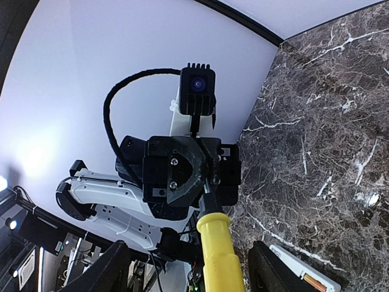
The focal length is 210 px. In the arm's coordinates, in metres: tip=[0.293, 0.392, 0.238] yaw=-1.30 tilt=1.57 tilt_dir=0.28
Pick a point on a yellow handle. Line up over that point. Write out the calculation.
Yellow handle: at (217, 255)
Going straight down, the gripper lands at: (371, 276)
Gap right in the image ≈ 0.012 m (measured in the arm's xy plane; from this camera angle, the point appears left of the landing spot)
Gap up in the image ≈ -0.006 m (measured in the arm's xy plane; from this camera angle, the point appears above the landing spot)
Image right, in the arm's axes = (cos(yaw), sin(yaw)) = (cos(-1.30), sin(-1.30)) = (0.267, -0.964)
Image up, in the arm's axes = (-sin(yaw), cos(yaw)) = (0.964, 0.267)
Move = gap right * image right + gap up * image up = 0.012 * (0.267, -0.964) + (-0.006) * (0.964, 0.267) = (-0.003, -0.013) m
New position = tip + move = (0.293, 0.392) + (-0.003, -0.013) = (0.290, 0.379) m
Length of the move = sqrt((-0.003)^2 + (-0.013)^2) = 0.013 m
Already lined up (within 0.02 m)? 0.013 < 0.02, so yes
